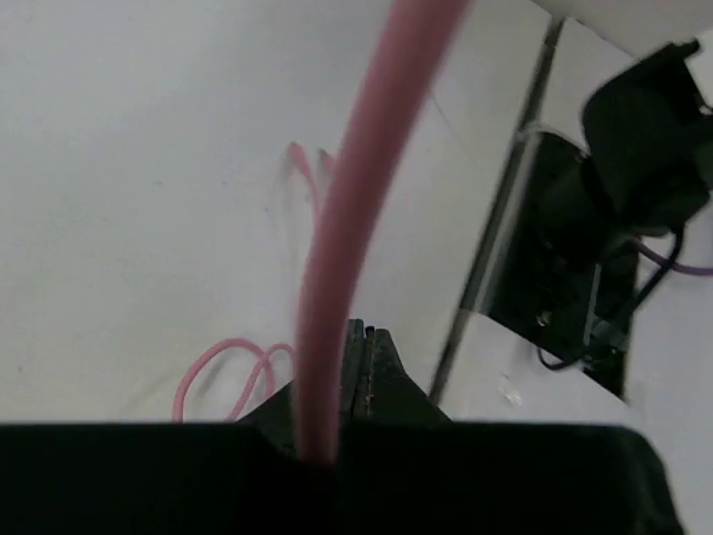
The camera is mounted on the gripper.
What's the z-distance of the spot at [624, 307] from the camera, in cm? 38.5 cm, roughly.
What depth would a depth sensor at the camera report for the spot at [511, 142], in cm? The camera is 44.9 cm from the spot at [511, 142].
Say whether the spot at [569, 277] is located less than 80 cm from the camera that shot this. Yes.
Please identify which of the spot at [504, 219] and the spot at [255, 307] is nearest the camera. I'd say the spot at [255, 307].
